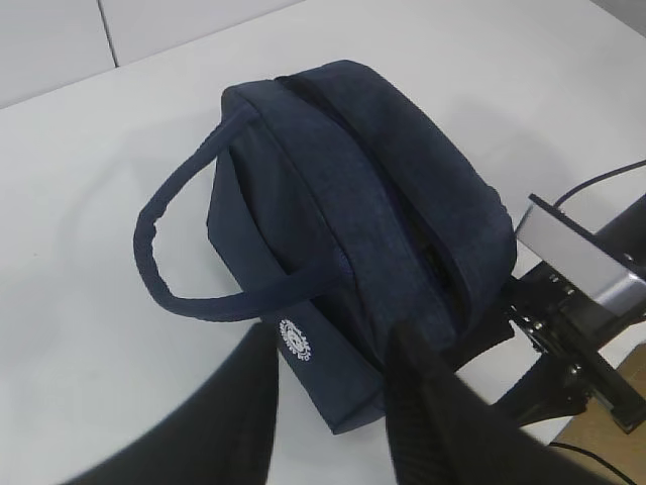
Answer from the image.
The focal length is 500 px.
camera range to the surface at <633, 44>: 665 mm.
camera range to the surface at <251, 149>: 259 mm.
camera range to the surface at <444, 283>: 212 mm.
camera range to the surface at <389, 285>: 200 mm.
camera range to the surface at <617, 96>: 599 mm.
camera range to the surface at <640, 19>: 696 mm.
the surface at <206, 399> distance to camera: 83 mm.
